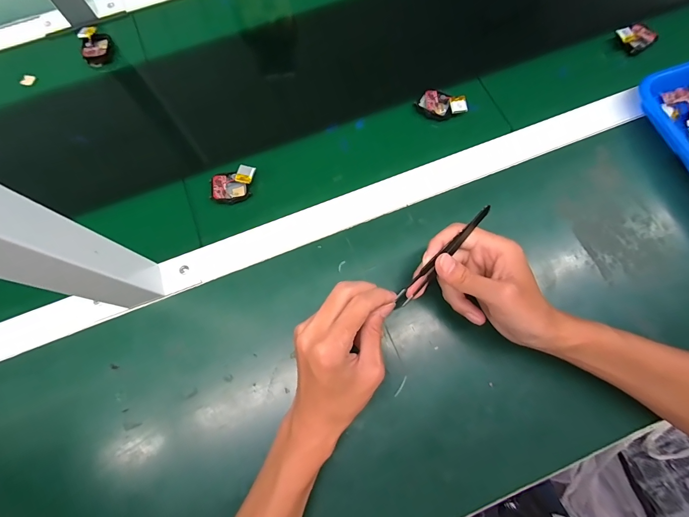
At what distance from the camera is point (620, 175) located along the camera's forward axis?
40.2 cm

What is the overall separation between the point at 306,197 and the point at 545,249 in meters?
0.281

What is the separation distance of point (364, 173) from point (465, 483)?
1.129 feet

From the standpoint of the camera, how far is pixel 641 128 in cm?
41.5

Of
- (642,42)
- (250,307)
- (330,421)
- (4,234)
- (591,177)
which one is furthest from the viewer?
(642,42)

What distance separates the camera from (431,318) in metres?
0.347

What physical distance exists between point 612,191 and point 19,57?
78.7 cm

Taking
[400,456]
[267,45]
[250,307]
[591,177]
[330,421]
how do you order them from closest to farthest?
[330,421] < [400,456] < [250,307] < [591,177] < [267,45]

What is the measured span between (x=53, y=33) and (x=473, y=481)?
0.780 meters

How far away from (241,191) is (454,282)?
267 millimetres

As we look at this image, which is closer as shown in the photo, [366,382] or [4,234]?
[4,234]

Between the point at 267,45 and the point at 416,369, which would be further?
the point at 267,45

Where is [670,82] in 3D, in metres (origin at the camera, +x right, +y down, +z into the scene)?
(0.407, -0.219, 0.411)

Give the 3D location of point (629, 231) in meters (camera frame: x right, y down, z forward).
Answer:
(0.323, -0.031, 0.373)

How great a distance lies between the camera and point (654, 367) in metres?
0.278

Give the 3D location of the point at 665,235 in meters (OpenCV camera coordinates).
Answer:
(0.363, -0.026, 0.372)

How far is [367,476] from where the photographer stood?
12.15 inches

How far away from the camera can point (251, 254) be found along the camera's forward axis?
14.65 inches

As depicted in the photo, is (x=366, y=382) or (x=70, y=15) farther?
(x=70, y=15)

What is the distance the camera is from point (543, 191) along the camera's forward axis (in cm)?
37.8

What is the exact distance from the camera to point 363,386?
267mm

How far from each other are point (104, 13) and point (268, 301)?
0.500m

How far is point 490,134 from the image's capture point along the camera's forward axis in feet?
1.393
